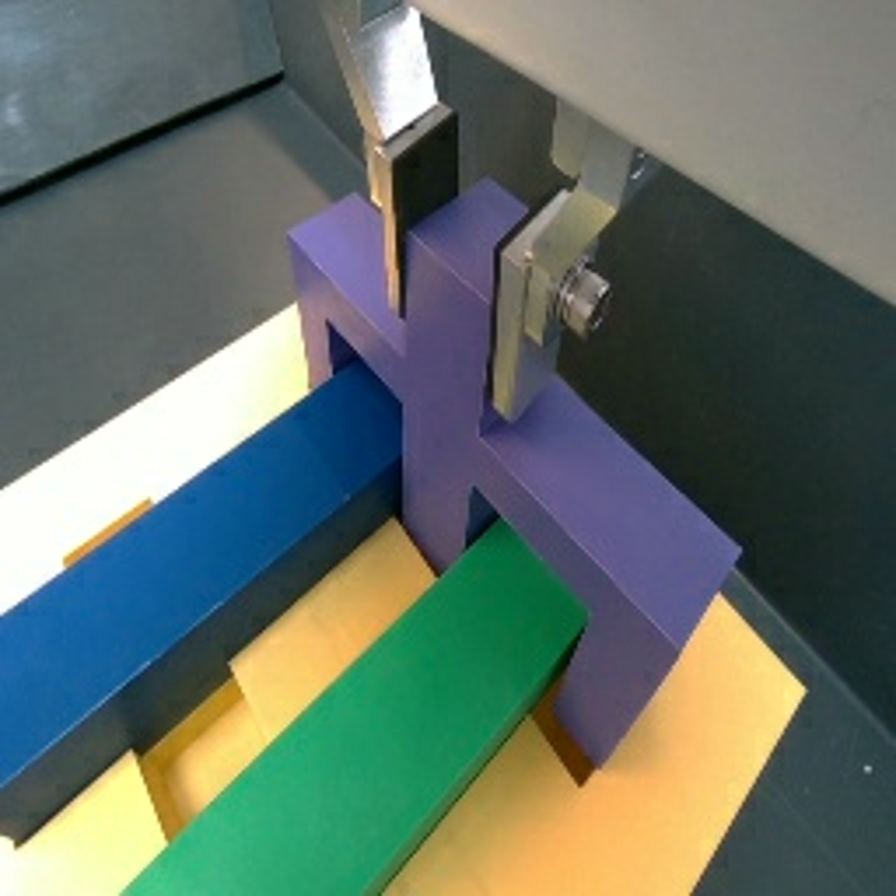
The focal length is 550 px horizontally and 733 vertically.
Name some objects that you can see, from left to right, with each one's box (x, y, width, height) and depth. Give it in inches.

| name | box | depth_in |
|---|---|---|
| blue block | [0, 364, 402, 476] | 6.0 |
| yellow wooden board | [0, 752, 164, 144] | 6.2 |
| yellow wooden board | [0, 308, 308, 304] | 8.9 |
| green block | [126, 522, 462, 374] | 5.6 |
| yellow wooden board | [231, 522, 203, 216] | 7.6 |
| yellow wooden board | [388, 598, 417, 298] | 6.6 |

